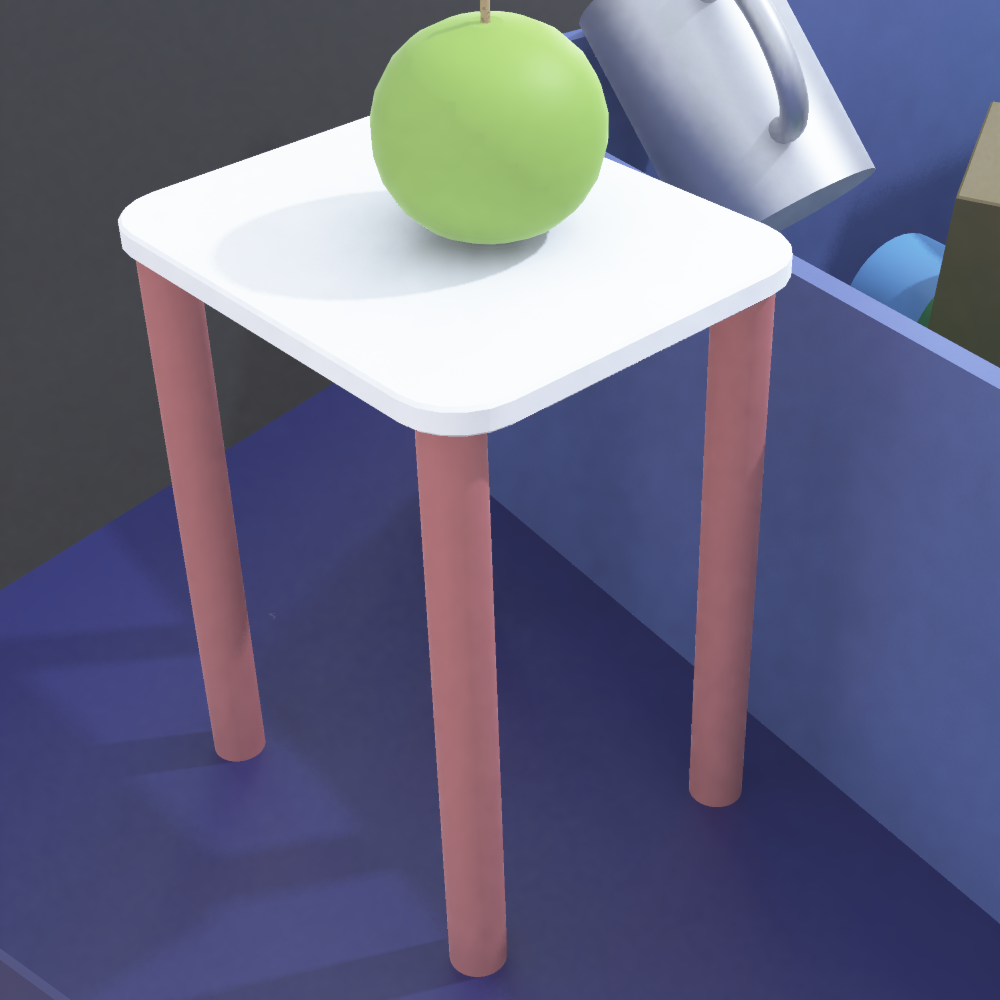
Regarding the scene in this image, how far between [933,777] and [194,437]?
0.791 ft

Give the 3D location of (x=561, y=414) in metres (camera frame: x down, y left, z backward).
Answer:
(-0.031, -0.022, -0.642)

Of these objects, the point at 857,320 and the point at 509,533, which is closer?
the point at 857,320

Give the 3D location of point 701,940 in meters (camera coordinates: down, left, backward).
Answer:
(0.130, -0.060, -0.520)

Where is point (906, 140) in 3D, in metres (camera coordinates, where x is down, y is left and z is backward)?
(-0.161, -0.182, -0.790)

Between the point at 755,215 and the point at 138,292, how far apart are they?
0.410 meters

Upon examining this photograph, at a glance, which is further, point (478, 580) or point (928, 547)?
point (928, 547)

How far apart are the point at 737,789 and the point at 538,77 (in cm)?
24.7

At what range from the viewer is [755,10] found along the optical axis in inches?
22.91

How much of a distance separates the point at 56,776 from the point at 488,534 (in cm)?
23.0

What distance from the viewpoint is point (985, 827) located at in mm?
513

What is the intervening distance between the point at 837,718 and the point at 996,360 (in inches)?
6.64

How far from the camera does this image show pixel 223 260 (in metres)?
0.461

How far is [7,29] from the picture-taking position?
80.0 cm

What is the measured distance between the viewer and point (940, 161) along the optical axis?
0.809m

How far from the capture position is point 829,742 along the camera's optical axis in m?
0.566

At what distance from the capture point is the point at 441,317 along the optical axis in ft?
1.419

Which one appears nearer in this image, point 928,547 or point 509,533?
point 928,547

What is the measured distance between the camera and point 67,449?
3.010ft

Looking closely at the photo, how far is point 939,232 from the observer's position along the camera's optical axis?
32.80 inches

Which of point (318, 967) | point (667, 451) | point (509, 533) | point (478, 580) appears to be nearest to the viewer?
point (478, 580)

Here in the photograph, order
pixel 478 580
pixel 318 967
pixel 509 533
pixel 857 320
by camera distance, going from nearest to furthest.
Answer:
1. pixel 478 580
2. pixel 857 320
3. pixel 318 967
4. pixel 509 533

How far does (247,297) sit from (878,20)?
1.326 feet
